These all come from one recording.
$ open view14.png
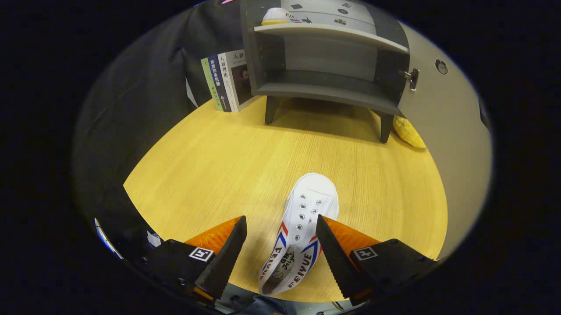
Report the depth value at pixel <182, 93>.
About 57.7 cm.
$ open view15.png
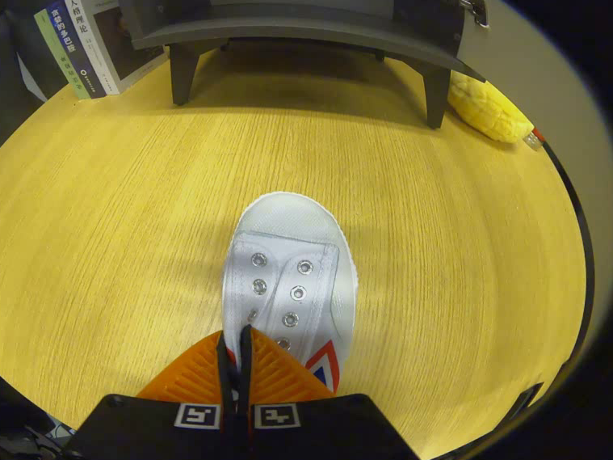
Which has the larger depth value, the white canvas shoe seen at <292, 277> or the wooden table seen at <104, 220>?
The wooden table.
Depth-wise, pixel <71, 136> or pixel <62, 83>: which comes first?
Pixel <71, 136>.
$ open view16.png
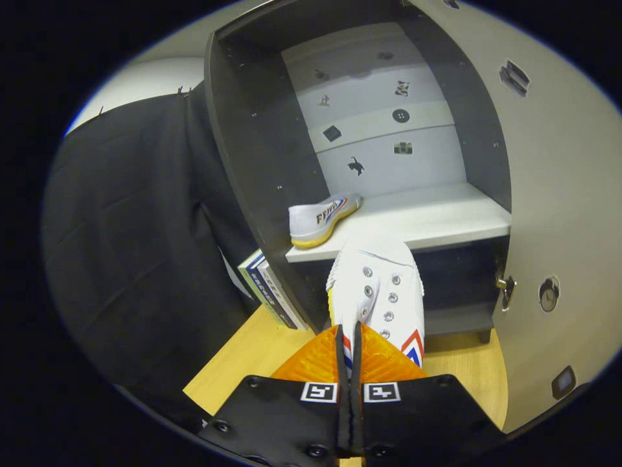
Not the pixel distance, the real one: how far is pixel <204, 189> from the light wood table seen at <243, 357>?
About 74.5 cm.
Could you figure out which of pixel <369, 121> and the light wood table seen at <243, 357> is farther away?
The light wood table seen at <243, 357>.
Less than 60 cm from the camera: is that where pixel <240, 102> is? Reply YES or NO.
YES.
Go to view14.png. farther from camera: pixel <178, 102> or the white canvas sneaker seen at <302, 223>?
Pixel <178, 102>.
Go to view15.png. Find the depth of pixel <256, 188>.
About 19.7 cm.
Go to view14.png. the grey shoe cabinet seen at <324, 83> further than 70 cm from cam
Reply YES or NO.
NO.
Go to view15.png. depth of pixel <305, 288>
About 14.2 cm.
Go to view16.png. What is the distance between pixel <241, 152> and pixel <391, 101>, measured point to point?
About 35.4 cm.
